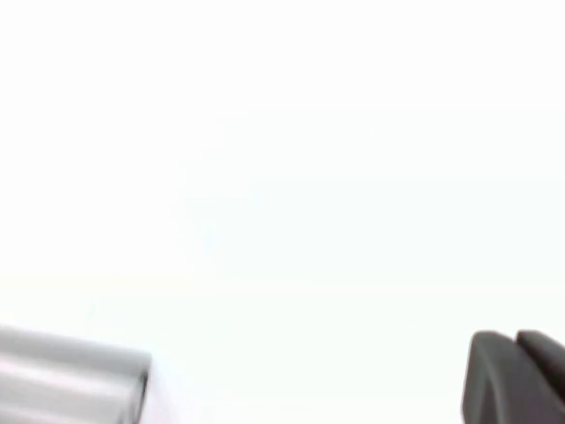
In camera coordinates, the spot at (231, 198) has a depth of 67.4 centimetres.
Looking through the camera, the spot at (323, 28) is about 65.5 centimetres away.
From where the picture was taken, the spot at (1, 83) is about 64.7 centimetres away.
Seen from the camera, of the spot at (284, 398) and the spot at (546, 367) the further one is the spot at (284, 398).
A string stretched from the spot at (323, 28) to the spot at (231, 198) would measure 21.4 centimetres.
The scene depth at the spot at (507, 268) is 69.7 centimetres.
